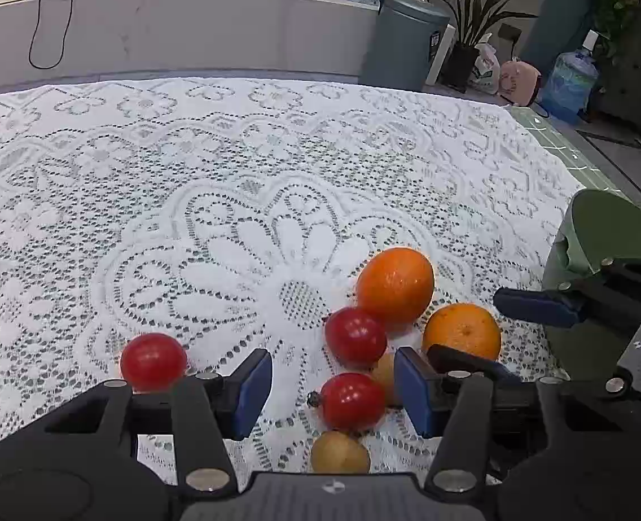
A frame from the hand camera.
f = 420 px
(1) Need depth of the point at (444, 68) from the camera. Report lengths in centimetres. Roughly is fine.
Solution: ~177 centimetres.
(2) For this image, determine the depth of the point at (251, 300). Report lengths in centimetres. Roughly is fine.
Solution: ~24 centimetres.
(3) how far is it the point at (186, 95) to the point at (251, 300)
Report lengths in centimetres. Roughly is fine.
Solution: ~26 centimetres.
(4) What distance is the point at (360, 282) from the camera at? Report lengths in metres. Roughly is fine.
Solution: ~0.24 metres.
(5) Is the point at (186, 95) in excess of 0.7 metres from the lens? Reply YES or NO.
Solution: NO.
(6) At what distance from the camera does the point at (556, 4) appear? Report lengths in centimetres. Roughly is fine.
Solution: ~182 centimetres.
